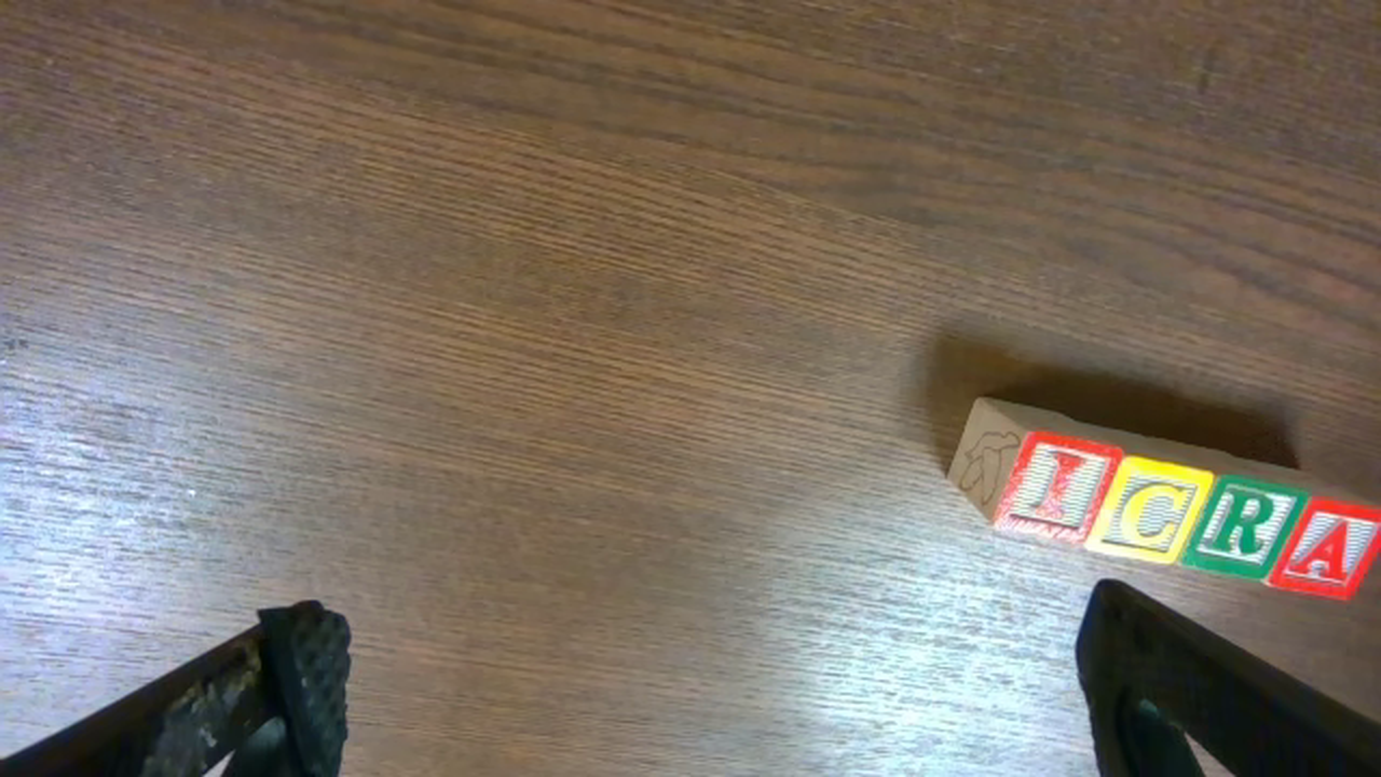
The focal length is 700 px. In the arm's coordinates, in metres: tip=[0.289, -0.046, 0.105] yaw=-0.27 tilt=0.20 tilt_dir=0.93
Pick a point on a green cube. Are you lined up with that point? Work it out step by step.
Green cube: pixel (1254, 508)
Spot straight below the gripper: (658, 398)
Error right in the picture ~ 0.171 m
Error up in the picture ~ -0.026 m
Picture right, in the arm's axes = (cos(yaw), sin(yaw)) = (cos(-0.27), sin(-0.27)) = (0.964, -0.267)
Picture up, in the arm's axes = (-sin(yaw), cos(yaw)) = (0.267, 0.964)
Move = error right * picture right + error up * picture up = 0.171 * (0.964, -0.267) + (-0.026) * (0.267, 0.964) = (0.158, -0.071) m
Target = tip + move = (0.289, -0.046) + (0.158, -0.071) = (0.447, -0.117) m
Length of the move = sqrt(0.158**2 + (-0.071)**2) = 0.173 m
Lined up (within 0.02 m)? 0.173 >= 0.02, so no
